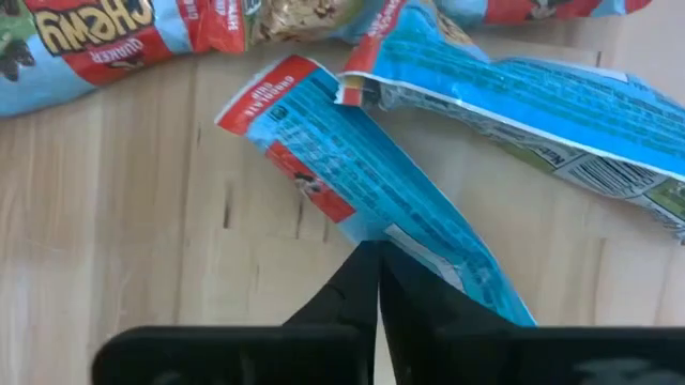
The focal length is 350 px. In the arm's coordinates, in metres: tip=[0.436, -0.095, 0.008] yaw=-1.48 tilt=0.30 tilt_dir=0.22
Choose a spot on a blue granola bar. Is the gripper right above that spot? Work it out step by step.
Blue granola bar: at (364, 193)
Where the gripper would land: (375, 244)
Offset right in the picture ≈ -0.004 m
Offset up in the picture ≈ 0.019 m
Picture right, in the arm's axes = (cos(yaw), sin(yaw)) = (cos(-1.48), sin(-1.48)) = (0.091, -0.996)
Picture up, in the arm's axes = (-sin(yaw), cos(yaw)) = (0.996, 0.091)
Move = offset right · picture right + offset up · picture up = -0.004 · (0.091, -0.996) + 0.019 · (0.996, 0.091) = (0.019, 0.006) m
Goal = tip + move = (0.436, -0.095) + (0.019, 0.006) = (0.455, -0.089) m
Length of the move = √(0.019² + 0.006²) = 0.01992 m
Lined up (within 0.02 m)? 0.01992 < 0.02, so yes
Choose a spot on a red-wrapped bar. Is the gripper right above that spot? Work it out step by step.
Red-wrapped bar: at (138, 33)
Where the gripper would land: (375, 244)
Offset right in the picture ≈ -0.073 m
Offset up in the picture ≈ 0.069 m
Picture right, in the arm's axes = (cos(yaw), sin(yaw)) = (cos(-1.48), sin(-1.48)) = (0.091, -0.996)
Picture up, in the arm's axes = (-sin(yaw), cos(yaw)) = (0.996, 0.091)
Move = offset right · picture right + offset up · picture up = -0.073 · (0.091, -0.996) + 0.069 · (0.996, 0.091) = (0.062, 0.079) m
Goal = tip + move = (0.436, -0.095) + (0.062, 0.079) = (0.498, -0.016) m
Length of the move = √(0.062² + 0.079²) = 0.100 m
Lined up (within 0.02 m)? 0.100 ≥ 0.02, so no
